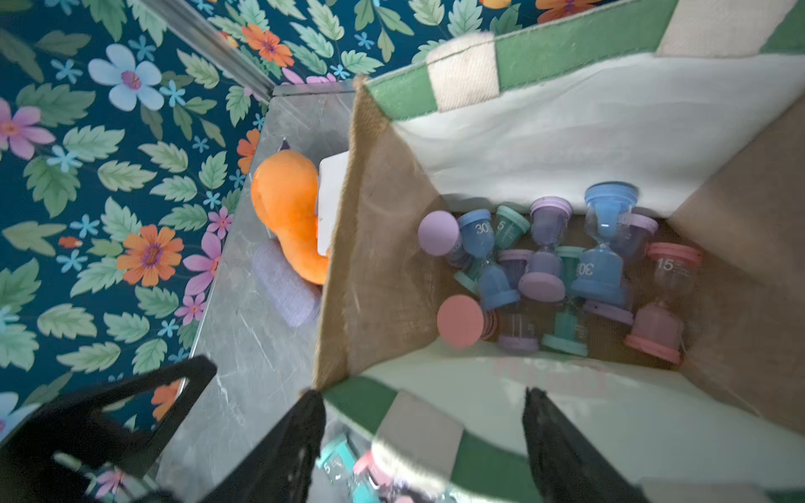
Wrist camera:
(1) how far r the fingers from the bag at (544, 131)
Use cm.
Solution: 19.1 cm
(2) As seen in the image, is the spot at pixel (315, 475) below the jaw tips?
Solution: yes
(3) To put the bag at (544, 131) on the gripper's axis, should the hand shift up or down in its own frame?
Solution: up
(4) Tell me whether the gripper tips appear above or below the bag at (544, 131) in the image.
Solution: below
